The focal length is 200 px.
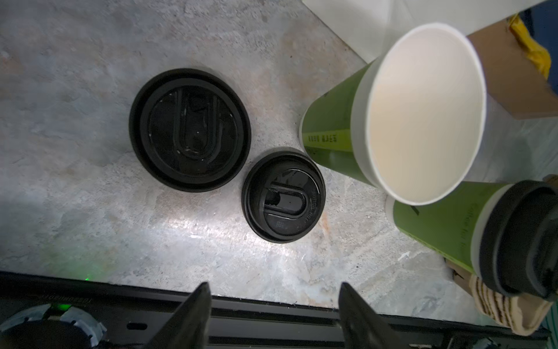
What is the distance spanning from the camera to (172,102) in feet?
0.45

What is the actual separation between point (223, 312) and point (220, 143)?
0.16 meters

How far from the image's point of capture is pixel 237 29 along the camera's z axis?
0.552ft

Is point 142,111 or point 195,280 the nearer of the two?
point 142,111

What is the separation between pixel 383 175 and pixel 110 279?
0.22 meters

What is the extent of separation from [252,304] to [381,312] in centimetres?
19.2

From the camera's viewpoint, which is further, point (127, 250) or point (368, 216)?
point (368, 216)

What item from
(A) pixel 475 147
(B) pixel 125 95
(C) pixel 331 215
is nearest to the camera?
(A) pixel 475 147

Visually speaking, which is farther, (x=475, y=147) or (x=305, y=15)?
(x=305, y=15)

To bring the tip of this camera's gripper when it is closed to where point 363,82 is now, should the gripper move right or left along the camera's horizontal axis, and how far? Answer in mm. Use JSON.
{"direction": "right", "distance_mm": 46}

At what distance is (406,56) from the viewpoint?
3.96 inches

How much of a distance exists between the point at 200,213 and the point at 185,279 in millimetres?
62

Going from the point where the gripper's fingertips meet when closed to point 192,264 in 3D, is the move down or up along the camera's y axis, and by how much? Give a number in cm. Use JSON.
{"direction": "down", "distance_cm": 2.4}

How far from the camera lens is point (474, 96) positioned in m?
0.12

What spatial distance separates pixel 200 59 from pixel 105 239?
6.32 inches

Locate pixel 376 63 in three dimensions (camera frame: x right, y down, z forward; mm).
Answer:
(50, -53, 96)

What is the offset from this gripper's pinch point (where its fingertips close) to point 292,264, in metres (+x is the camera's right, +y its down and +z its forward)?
(0.021, 0.038, 0.126)

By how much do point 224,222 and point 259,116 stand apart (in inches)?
3.95

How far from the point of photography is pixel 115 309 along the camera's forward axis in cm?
16.6

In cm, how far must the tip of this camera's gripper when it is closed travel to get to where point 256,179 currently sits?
10.0

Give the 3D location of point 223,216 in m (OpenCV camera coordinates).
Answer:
(-0.049, 0.033, 0.188)

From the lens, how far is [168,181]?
151 mm

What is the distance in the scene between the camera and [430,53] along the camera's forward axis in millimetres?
105

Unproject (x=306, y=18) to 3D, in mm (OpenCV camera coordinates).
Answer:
(30, -142, 184)

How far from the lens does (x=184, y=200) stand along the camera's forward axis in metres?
0.18

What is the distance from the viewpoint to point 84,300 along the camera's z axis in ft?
0.52

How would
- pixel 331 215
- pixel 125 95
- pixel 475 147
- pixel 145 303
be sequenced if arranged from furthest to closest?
pixel 331 215 > pixel 145 303 > pixel 125 95 > pixel 475 147
